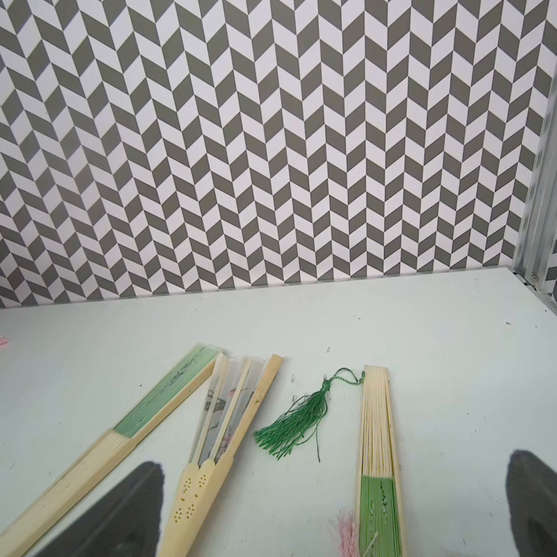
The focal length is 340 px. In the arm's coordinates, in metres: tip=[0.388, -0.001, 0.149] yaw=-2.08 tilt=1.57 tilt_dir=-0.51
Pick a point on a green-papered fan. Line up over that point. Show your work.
Green-papered fan: pixel (377, 455)
Where the gripper would land: below the picture
Error right in the picture ≈ 0.050 m
Error up in the picture ≈ 0.114 m
Picture right, in the arm's axes = (cos(yaw), sin(yaw)) = (cos(-2.08), sin(-2.08)) = (-0.487, -0.873)
Picture up, in the arm's axes = (-sin(yaw), cos(yaw)) = (0.873, -0.487)
Move = error right × picture right + error up × picture up = 0.050 × (-0.487, -0.873) + 0.114 × (0.873, -0.487) = (0.075, -0.099) m
New position = tip + move = (0.388, -0.001) + (0.075, -0.099) = (0.463, -0.100) m
Distance to move = √(0.075² + (-0.099)²) = 0.124 m
Lined up before the move (within 0.02 m)? 0.124 ≥ 0.02, so no
